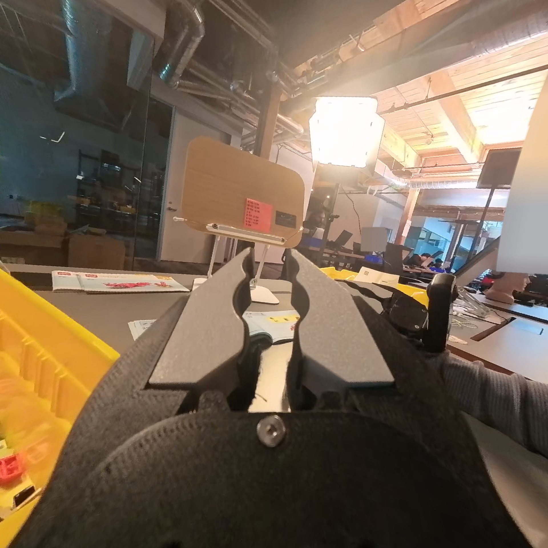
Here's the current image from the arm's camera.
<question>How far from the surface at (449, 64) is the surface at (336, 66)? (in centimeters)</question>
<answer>I get 115 cm.</answer>
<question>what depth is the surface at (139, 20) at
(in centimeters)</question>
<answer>Roughly 205 cm.</answer>
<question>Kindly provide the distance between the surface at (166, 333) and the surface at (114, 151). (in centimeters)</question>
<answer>I get 524 cm.</answer>
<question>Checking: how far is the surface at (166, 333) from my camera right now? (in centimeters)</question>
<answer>The surface at (166, 333) sits about 8 cm away.</answer>
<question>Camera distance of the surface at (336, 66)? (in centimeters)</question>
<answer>I'd estimate 262 cm.</answer>
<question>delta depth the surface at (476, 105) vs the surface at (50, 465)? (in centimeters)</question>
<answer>350 cm behind.</answer>
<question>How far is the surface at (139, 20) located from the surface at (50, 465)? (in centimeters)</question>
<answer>Roughly 323 cm.</answer>
